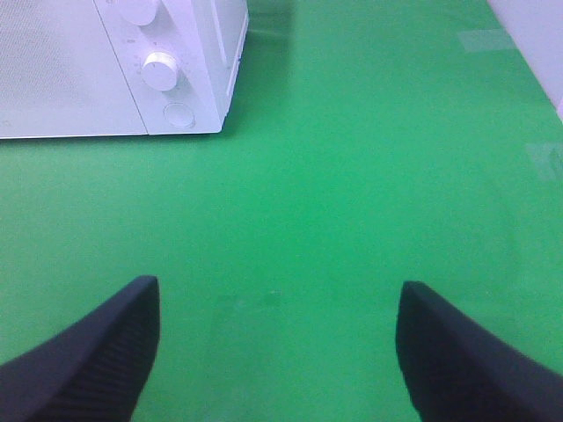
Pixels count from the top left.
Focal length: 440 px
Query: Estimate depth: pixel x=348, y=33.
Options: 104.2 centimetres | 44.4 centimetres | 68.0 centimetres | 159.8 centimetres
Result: 68.0 centimetres
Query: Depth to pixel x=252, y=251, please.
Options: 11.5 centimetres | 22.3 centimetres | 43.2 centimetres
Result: 43.2 centimetres
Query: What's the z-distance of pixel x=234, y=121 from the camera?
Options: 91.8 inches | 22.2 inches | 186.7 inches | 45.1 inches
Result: 22.2 inches
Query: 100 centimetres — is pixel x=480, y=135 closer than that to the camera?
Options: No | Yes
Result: Yes
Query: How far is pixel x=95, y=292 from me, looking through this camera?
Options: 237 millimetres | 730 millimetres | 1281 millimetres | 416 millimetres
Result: 416 millimetres
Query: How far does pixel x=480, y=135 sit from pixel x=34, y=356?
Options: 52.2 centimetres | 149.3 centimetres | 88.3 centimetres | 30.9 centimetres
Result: 52.2 centimetres
